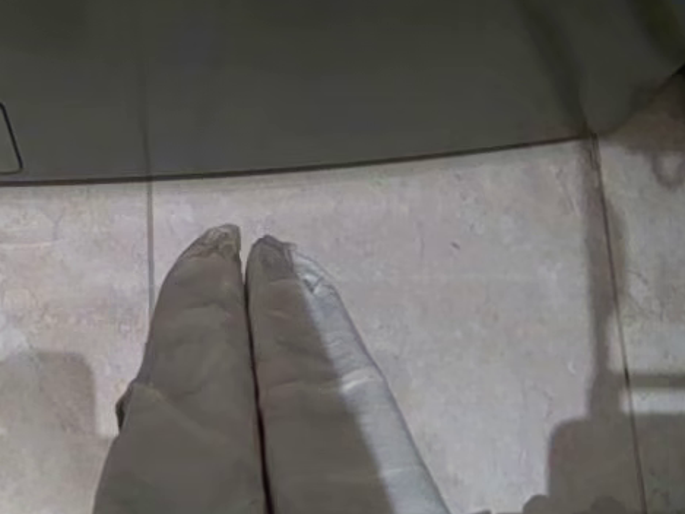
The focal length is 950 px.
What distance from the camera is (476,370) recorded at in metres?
0.70

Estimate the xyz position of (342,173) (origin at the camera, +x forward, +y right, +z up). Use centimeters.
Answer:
(72.5, -0.3, 6.2)

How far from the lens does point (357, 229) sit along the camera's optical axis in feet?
2.35

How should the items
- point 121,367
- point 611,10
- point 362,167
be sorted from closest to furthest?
point 611,10 → point 121,367 → point 362,167

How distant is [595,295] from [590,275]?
15mm

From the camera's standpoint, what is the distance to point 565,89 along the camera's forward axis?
65.9 centimetres

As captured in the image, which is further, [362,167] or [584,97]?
[362,167]

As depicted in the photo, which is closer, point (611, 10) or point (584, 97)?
point (611, 10)

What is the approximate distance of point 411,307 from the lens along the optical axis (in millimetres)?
706

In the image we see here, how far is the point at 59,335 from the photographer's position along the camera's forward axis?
64.9 centimetres

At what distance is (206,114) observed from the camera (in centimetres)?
59.4

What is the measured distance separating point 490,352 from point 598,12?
247mm

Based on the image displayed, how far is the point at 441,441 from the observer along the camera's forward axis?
683 millimetres

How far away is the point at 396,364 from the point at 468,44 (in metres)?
0.23

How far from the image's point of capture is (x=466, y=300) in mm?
716

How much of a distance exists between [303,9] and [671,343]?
395mm

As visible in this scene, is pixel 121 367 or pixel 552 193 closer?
pixel 121 367

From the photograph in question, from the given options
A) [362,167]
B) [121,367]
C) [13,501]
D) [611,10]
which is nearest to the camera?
[611,10]

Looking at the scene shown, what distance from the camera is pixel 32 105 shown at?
54.5 cm

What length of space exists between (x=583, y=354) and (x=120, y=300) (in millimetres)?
330

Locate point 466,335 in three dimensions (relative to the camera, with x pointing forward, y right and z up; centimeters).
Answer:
(70.8, 8.5, -5.6)

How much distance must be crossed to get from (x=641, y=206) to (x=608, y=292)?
0.07m

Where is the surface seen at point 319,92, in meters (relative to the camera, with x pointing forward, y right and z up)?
(0.589, -0.016, 0.098)
